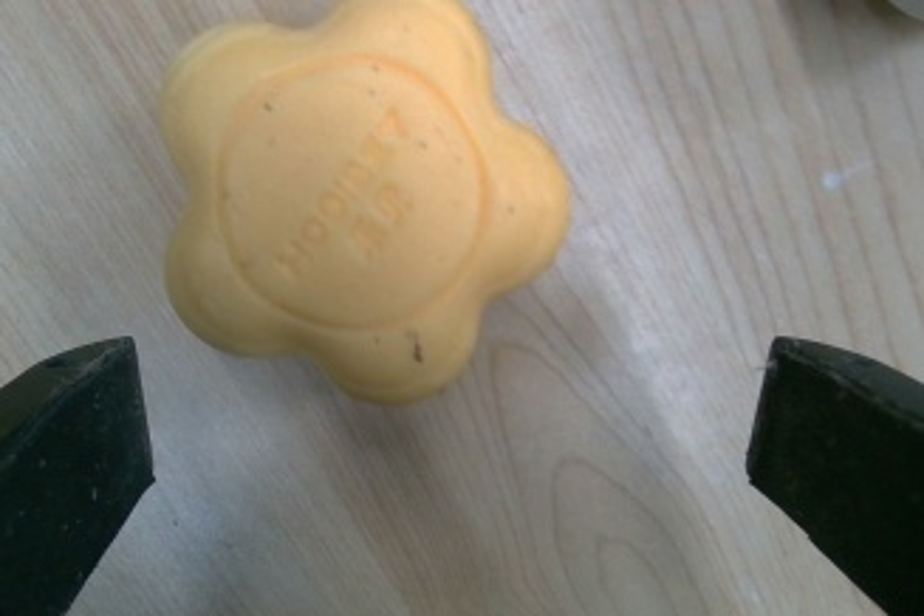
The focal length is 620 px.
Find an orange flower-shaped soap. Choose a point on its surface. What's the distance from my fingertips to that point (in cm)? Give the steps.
Where the fingertips would meet: at (462, 386), depth: about 11.2 cm
Orange flower-shaped soap: at (363, 193), depth: about 8.0 cm
Ahead = object depth - fingertip depth = 8.0 - 11.2 = -3.2 cm
Right of the fingertips: about -1.6 cm
Down from the fingertips: about -2.7 cm
Total distance = sqrt(ahead^2 + right^2 + down^2) = sqrt((-3.2)^2 + (-1.6)^2 + (-2.7)^2) = 4.5 cm
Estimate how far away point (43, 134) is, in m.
0.115
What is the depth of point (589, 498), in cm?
13.2
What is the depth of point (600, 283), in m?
0.123
